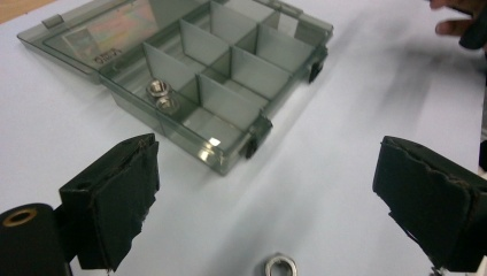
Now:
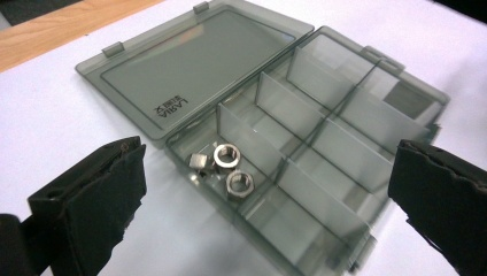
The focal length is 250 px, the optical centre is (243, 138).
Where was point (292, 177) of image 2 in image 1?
[209, 93]
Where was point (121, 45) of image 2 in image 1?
[60, 17]
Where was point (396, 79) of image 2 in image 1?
[297, 20]
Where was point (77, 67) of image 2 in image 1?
[19, 36]
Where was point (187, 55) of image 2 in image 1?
[123, 22]
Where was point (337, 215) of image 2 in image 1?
[243, 112]
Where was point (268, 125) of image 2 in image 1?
[195, 68]
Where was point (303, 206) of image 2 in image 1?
[224, 118]
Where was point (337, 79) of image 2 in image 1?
[245, 22]
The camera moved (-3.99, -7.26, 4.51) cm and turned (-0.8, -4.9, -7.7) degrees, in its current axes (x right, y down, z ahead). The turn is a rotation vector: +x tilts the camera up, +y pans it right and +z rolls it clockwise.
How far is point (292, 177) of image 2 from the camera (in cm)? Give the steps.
Same point in image 1: (209, 93)
Lens distortion: small
Corrected for the turn = (209, 93) rotated by (0.8, 4.9, 7.7) degrees = (237, 87)
Shift in y = 87 - 177 = -90 px
Pixels from centre = 87 - 138 = -51 px
Depth = (focal length · move down - pixels from centre · move ahead) / shift = (250 · (-7.26) - (-51) · 4.51) / (-90) = (-1815 - (-230.01)) / (-90) = -1584.99 / (-90) = 17.6 cm
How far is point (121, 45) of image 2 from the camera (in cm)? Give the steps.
Same point in image 1: (60, 17)
Lens distortion: small
Corrected for the turn = (60, 17) rotated by (0.8, 4.9, 7.7) degrees = (107, -2)
Shift in y = -2 - 45 = -47 px
Pixels from centre = -2 - 138 = -140 px
Depth = (focal length · move down - pixels from centre · move ahead) / shift = (250 · (-7.26) - (-140) · 4.51) / (-47) = (-1815 - (-631.4)) / (-47) = -1183.6 / (-47) = 25.2 cm
